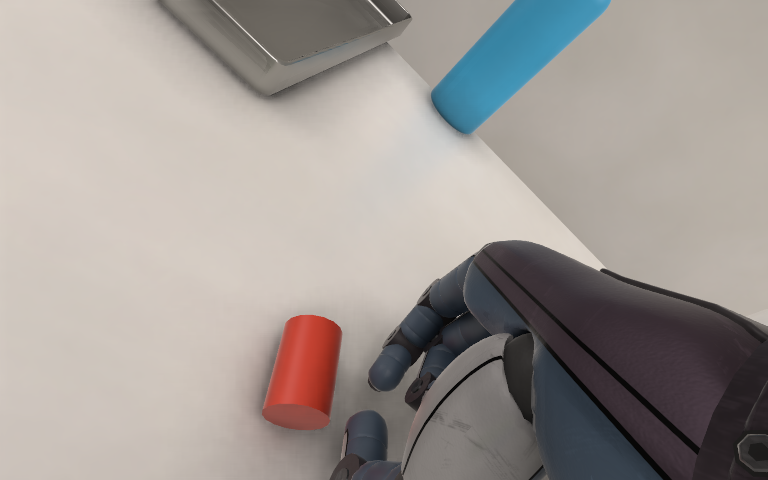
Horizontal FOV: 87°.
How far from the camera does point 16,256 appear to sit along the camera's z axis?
11.6cm

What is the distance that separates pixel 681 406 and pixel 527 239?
33.3cm

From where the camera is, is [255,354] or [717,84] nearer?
[255,354]

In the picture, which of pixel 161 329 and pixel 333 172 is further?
pixel 333 172

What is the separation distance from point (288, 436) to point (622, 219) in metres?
0.817

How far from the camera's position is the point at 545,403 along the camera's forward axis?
0.204 ft

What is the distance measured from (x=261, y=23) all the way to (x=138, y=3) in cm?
7.9

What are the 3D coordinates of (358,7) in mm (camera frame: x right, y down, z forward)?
(-26, -234, 409)

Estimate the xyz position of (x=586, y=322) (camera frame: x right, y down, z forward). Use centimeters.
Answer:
(3.2, 1.3, 6.5)

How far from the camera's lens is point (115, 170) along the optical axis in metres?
0.150

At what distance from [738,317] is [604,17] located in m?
0.731

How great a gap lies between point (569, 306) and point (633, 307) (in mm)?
10

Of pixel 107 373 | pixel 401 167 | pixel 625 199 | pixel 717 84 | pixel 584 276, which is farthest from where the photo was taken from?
pixel 625 199

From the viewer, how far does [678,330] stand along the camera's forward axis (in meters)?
0.055

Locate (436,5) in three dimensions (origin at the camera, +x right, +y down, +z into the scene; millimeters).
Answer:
(89, -397, 688)

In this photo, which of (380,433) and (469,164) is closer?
(380,433)

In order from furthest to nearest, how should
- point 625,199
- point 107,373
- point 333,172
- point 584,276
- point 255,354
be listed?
1. point 625,199
2. point 333,172
3. point 255,354
4. point 107,373
5. point 584,276

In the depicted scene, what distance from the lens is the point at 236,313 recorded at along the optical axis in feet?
0.490

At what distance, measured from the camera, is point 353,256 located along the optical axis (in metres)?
0.207

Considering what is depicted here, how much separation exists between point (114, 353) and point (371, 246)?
0.128 metres

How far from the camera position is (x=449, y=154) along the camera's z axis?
0.360 metres

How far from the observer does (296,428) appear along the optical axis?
0.453 ft

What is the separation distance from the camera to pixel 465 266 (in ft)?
0.413
